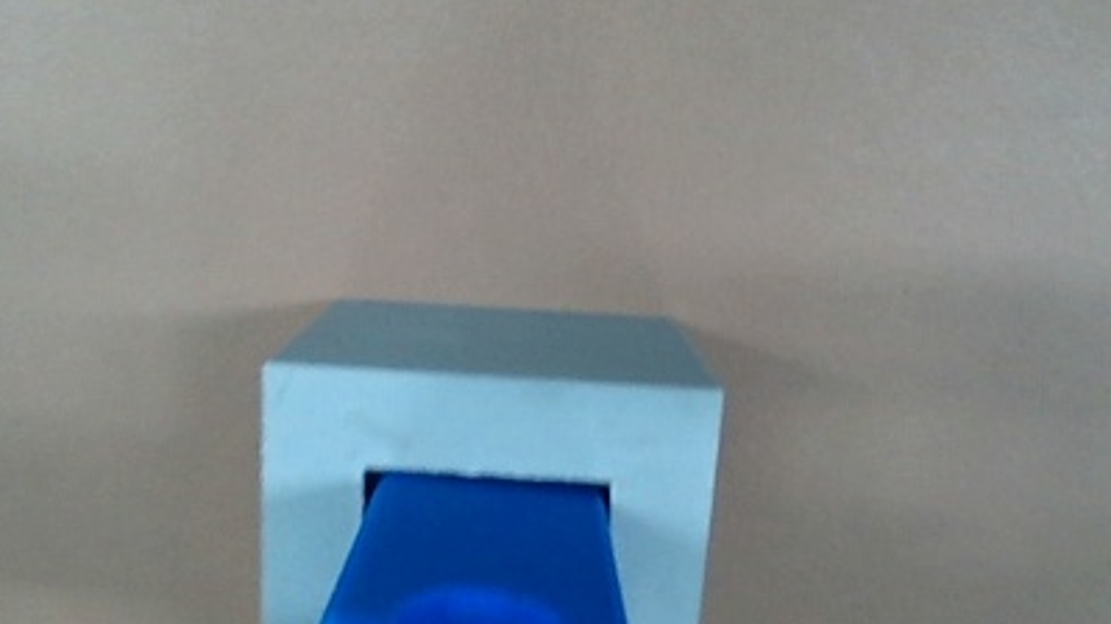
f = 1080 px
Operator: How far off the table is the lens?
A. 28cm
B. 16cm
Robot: A
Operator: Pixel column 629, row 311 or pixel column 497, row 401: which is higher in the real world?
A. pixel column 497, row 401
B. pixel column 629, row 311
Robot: A
